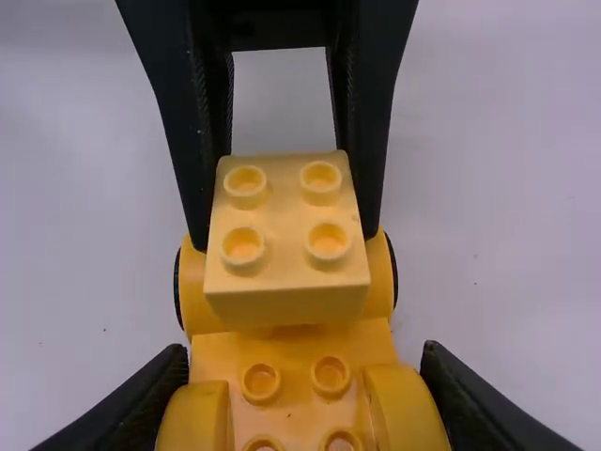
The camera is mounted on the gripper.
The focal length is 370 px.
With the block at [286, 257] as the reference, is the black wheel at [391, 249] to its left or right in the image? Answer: right
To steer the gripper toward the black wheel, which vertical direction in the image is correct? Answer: up
